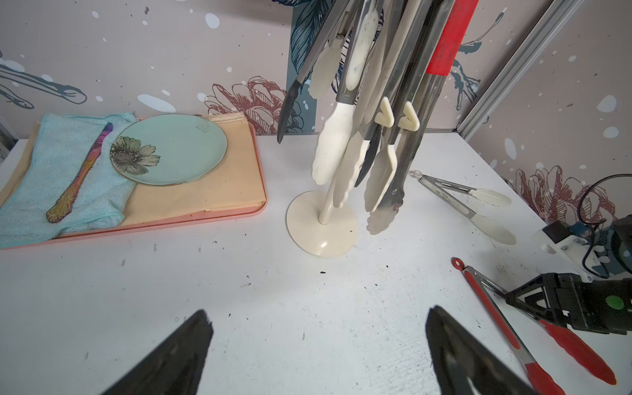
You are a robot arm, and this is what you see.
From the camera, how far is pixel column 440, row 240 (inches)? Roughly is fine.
18 inches from the camera.

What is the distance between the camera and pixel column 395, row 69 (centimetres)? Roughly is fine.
Approximately 17 centimetres.

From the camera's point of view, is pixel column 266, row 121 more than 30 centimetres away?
yes

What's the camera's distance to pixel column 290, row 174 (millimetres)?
Close to 490 millimetres.

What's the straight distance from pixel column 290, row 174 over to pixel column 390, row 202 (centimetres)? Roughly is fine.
27 centimetres

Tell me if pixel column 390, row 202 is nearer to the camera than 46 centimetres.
yes

